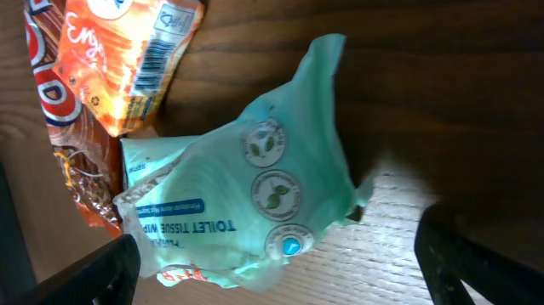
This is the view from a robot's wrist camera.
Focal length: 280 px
[request] Camera-to-point (324, 127) range?
[reply] 73 mm
[request] Along the viewing direction, how far away is point (405, 61)?
[reply] 86 mm
[request] Give the 3D distance separating point (405, 61) and point (56, 270).
[reply] 400 mm
[request] Determine whether point (413, 219) or point (56, 270) is closer to the camera.
[reply] Point (413, 219)
[request] For this image, is point (143, 153) less than 80 mm away from the camera?
[reply] No
